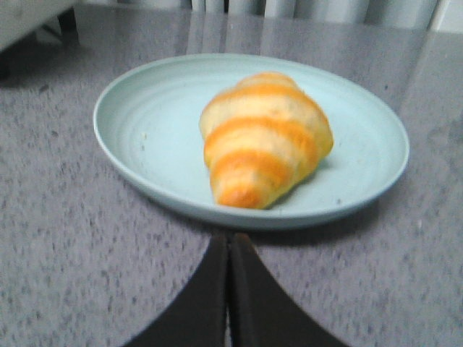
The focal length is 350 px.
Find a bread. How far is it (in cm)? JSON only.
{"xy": [264, 139], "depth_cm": 19.3}
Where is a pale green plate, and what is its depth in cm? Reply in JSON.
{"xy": [138, 130], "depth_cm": 25.3}
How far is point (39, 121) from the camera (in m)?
0.26
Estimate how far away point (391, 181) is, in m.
0.19
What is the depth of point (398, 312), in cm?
15.8
